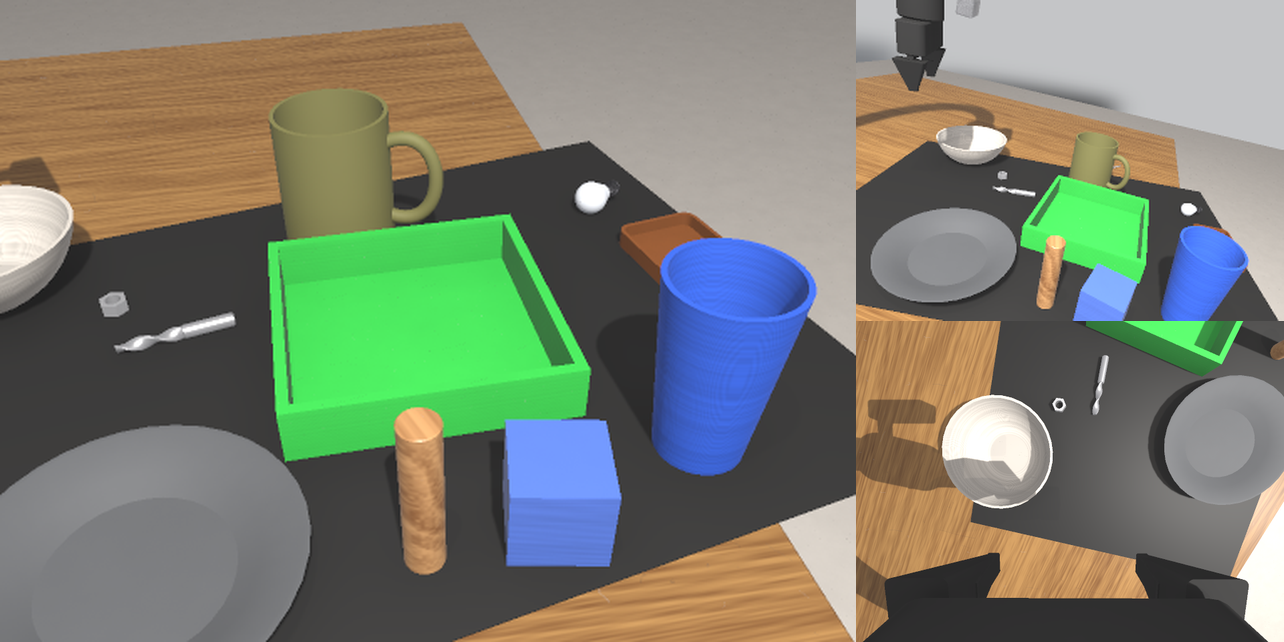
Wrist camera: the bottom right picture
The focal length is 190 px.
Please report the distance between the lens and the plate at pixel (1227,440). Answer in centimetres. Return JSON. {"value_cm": 25.5}
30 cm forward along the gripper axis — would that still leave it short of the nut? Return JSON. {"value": false}
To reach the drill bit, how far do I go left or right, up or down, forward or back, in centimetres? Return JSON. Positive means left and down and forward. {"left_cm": -4.2, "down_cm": -16.0, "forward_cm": 15.4}
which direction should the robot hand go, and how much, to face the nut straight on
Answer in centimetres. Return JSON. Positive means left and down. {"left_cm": 1.3, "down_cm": -14.0}
